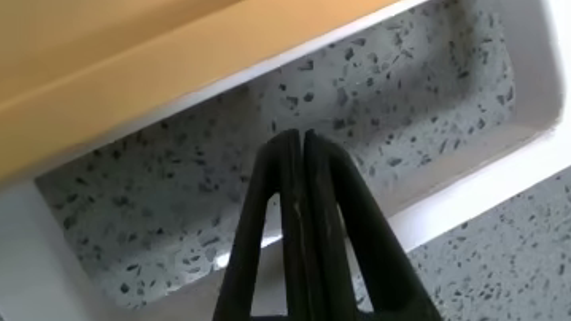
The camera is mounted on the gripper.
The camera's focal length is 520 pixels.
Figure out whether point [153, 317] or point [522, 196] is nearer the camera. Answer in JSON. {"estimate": "point [153, 317]"}
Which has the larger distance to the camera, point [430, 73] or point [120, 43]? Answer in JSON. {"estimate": "point [430, 73]"}
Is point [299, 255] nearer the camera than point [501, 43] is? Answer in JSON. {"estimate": true}
